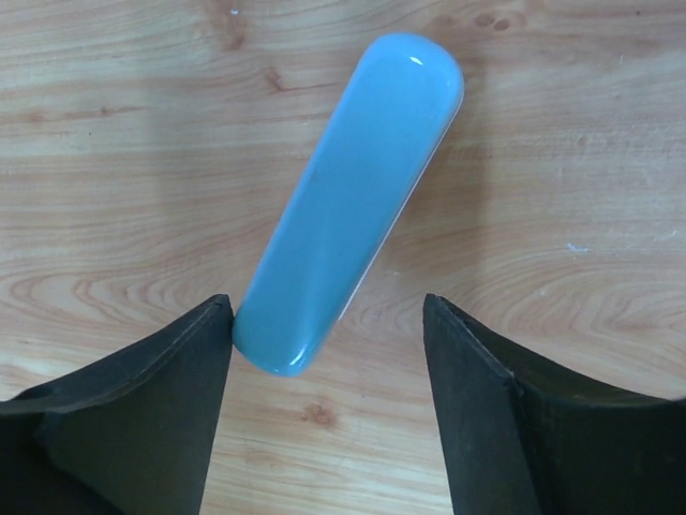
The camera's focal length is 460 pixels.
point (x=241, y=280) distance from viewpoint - 19.3 centimetres
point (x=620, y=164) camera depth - 14.3 centimetres
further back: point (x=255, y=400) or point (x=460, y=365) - point (x=255, y=400)
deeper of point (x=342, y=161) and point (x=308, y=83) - point (x=308, y=83)
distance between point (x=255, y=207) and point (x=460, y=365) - 10.5 centimetres
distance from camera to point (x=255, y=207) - 18.0 centimetres
